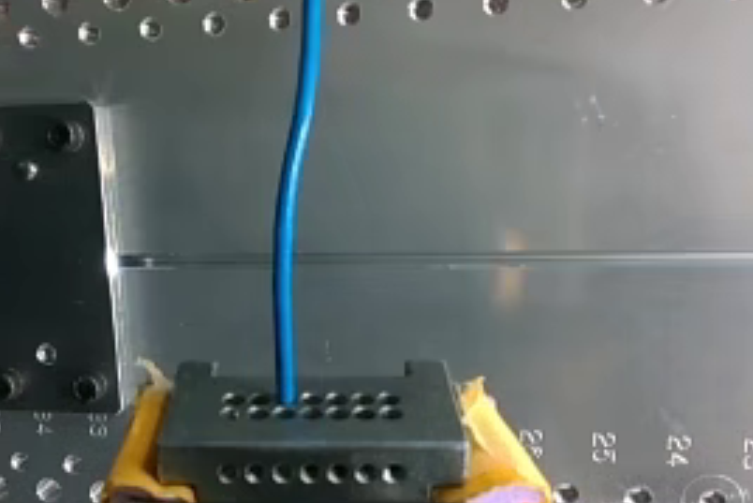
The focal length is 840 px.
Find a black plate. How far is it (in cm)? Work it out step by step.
Location: (35, 259)
Opposite edges: (20, 104), (44, 410)
Apparent span = sqrt((44 - 20)**2 + (410 - 104)**2) = 307 px
Physical span ~ 9.9 cm
Distance = focal length * physical span / apparent span = 840 * 9.9 / 307 = 27.1 cm
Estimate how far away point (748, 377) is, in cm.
23.3
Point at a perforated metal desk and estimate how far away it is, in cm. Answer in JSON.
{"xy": [608, 147], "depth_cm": 22.9}
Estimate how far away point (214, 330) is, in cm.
26.7
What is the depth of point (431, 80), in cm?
23.7
